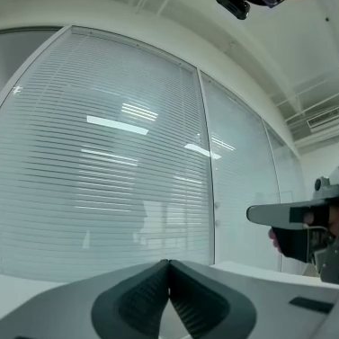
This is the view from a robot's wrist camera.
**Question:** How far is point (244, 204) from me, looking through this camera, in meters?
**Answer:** Approximately 0.832 meters

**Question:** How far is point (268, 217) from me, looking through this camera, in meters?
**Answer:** Approximately 0.133 meters

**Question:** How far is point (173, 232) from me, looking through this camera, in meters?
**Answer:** Approximately 0.533 meters

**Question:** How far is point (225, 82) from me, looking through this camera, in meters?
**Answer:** Approximately 1.226 meters

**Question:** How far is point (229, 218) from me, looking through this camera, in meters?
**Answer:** Approximately 0.725 meters

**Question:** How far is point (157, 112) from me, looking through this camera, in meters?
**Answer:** Approximately 0.694 meters

